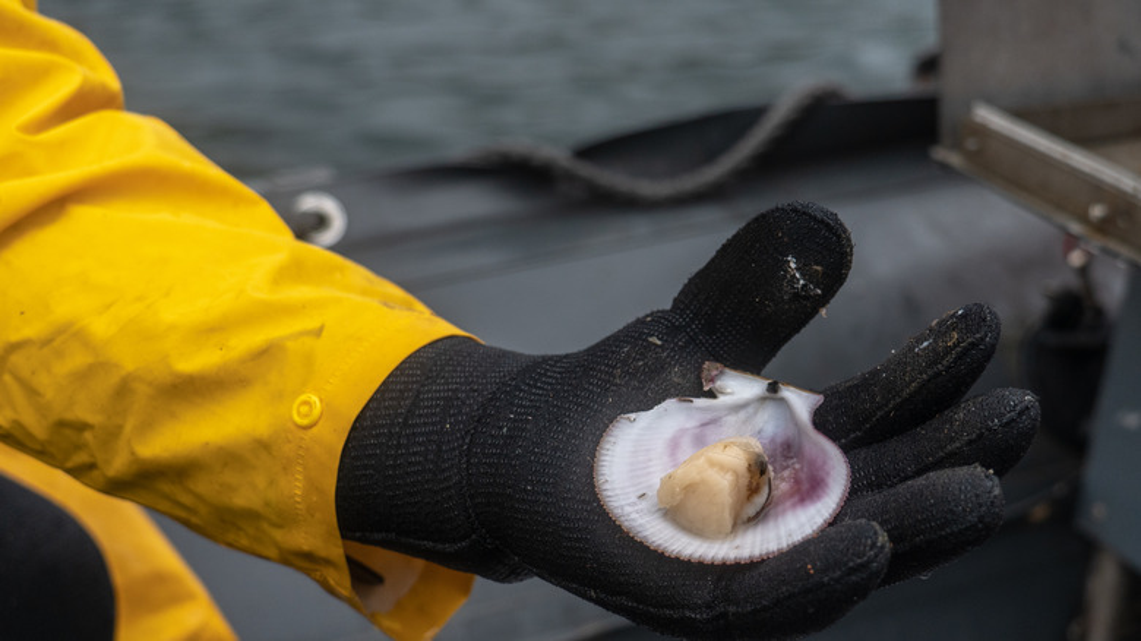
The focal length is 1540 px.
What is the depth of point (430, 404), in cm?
53.3
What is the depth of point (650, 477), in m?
0.540
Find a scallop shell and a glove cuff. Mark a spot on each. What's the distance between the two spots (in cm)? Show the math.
Scallop shell: at (708, 425), depth ~ 55.3 cm
Glove cuff: at (424, 458), depth ~ 52.9 cm
Gap across the image ~ 10.0 cm
Depth gap = 55.3 - 52.9 = 2.4 cm
Total distance = sqrt(gap across the image**2 + depth gap**2) = sqrt(10.0**2 + 2.4**2) = 10.3 cm
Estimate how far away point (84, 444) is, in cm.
52.8
